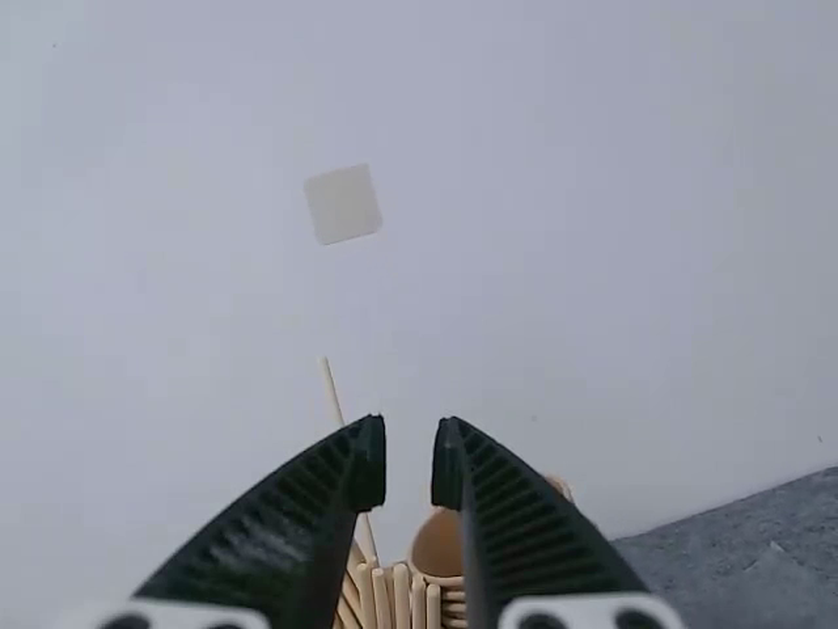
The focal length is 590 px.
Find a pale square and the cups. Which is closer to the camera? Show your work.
Pale square: pixel (343, 203), depth ≈ 49.8 cm
Cups: pixel (437, 544), depth ≈ 27.3 cm
Comparison: 27.3 < 49.8
Closer: cups
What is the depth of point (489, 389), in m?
0.521
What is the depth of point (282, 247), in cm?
50.3
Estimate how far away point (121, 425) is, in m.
0.524
